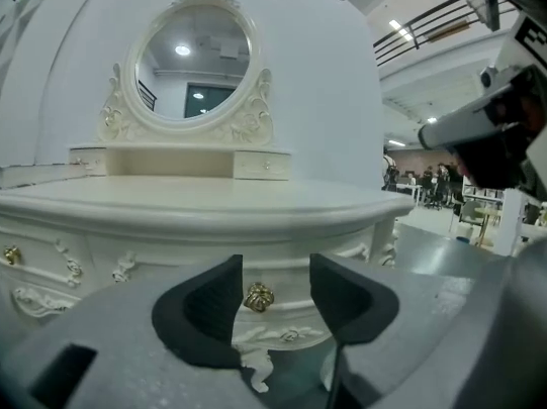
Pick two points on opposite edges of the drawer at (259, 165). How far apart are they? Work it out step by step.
Real span ~ 16.7 cm
Edge pixels: (233, 164), (290, 167)
Span in the image = sqrt((290 - 233)**2 + (167 - 164)**2) = 57 px
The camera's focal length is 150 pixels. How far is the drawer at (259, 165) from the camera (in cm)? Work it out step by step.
Depth = focal length * real span / span in the image = 150 * 16.7 / 57 = 43.9 cm
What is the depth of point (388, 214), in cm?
18.9
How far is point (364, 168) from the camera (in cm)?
76.7
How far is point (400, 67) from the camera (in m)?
1.86
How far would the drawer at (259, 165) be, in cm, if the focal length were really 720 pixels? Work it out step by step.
Depth = focal length * real span / span in the image = 720 * 16.7 / 57 = 210.9 cm
